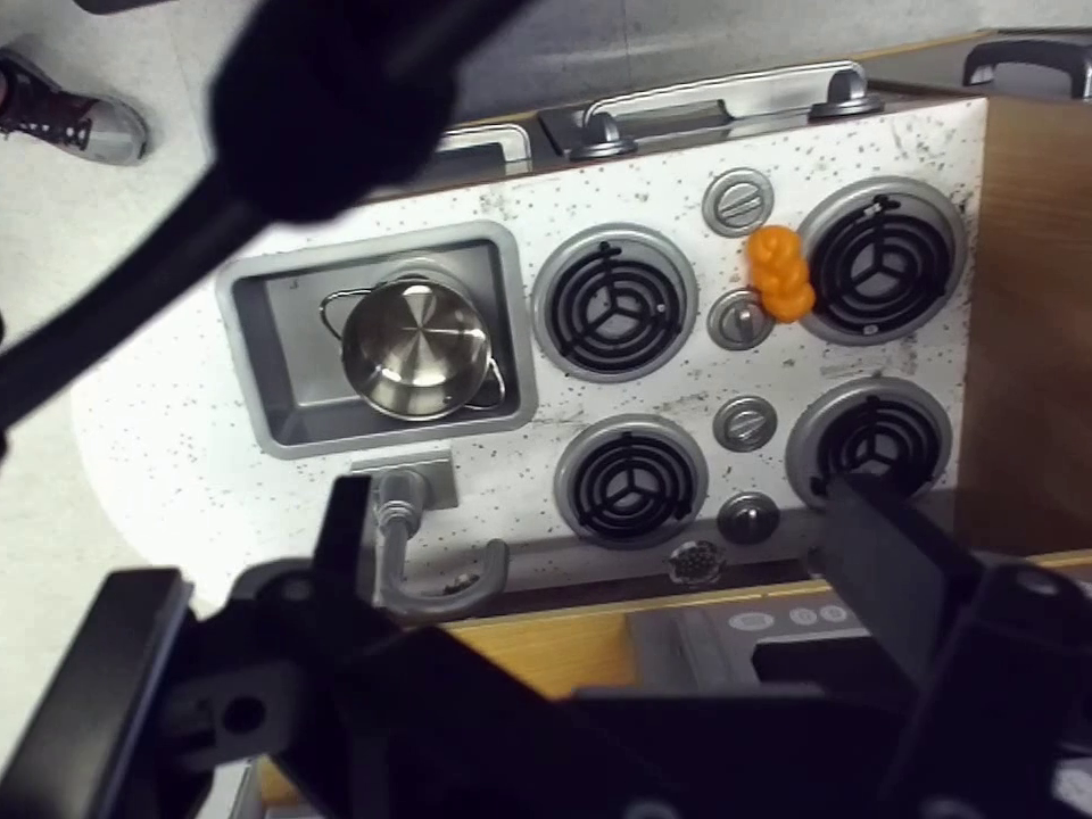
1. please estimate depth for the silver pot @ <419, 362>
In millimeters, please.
About 725 millimeters.
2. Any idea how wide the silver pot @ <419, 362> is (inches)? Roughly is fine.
Something like 5 inches.
